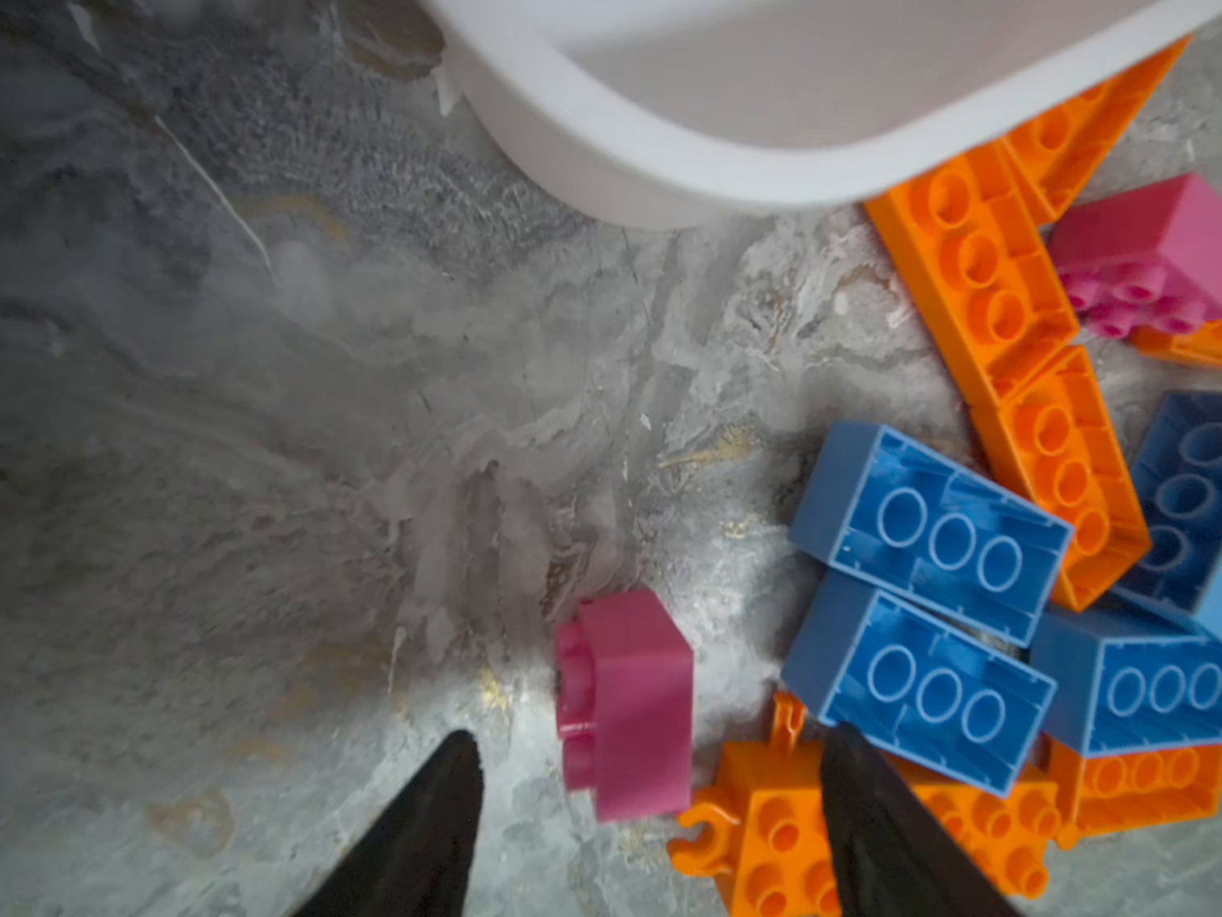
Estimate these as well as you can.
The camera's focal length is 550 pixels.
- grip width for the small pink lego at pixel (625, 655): 2.7 cm
